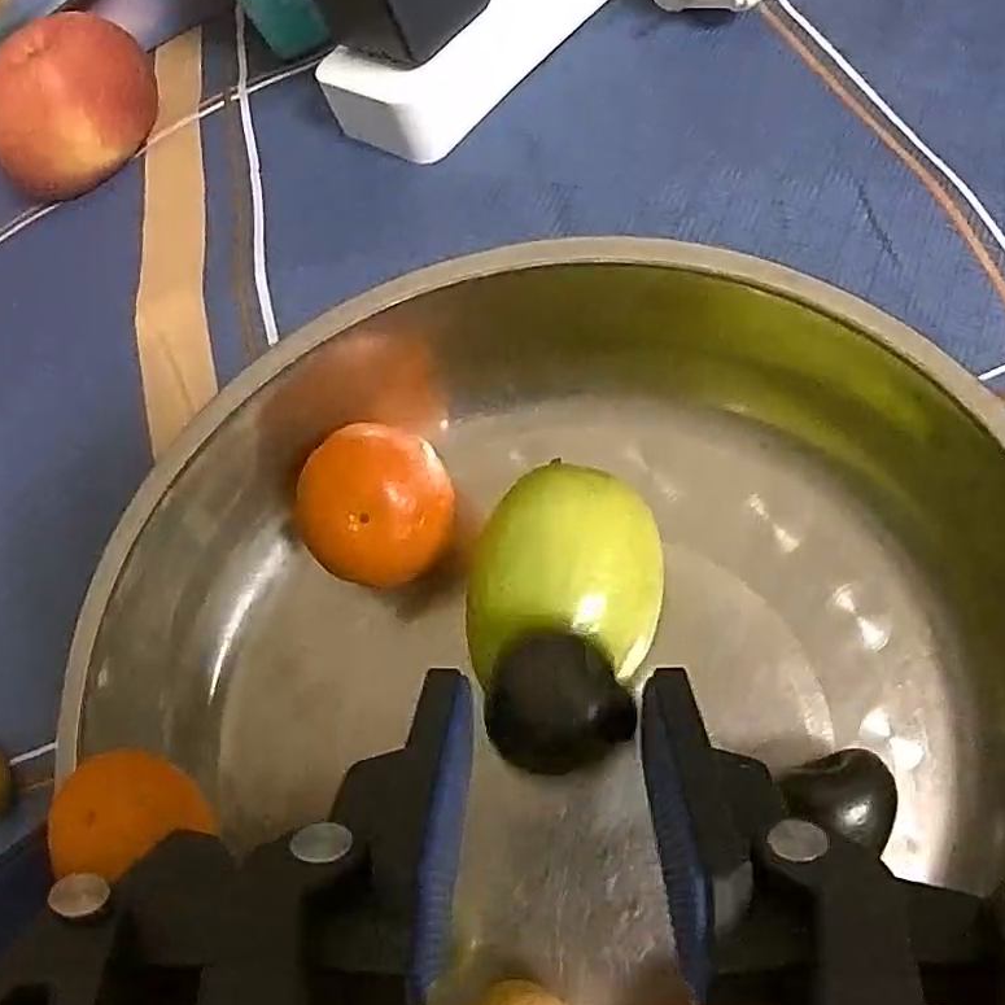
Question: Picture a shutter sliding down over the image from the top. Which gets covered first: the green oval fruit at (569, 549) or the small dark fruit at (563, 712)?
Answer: the green oval fruit

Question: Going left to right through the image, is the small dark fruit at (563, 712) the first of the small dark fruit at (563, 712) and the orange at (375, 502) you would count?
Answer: no

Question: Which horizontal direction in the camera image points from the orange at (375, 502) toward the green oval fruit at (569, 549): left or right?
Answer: right

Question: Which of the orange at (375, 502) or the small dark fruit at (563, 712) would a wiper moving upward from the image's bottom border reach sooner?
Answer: the small dark fruit

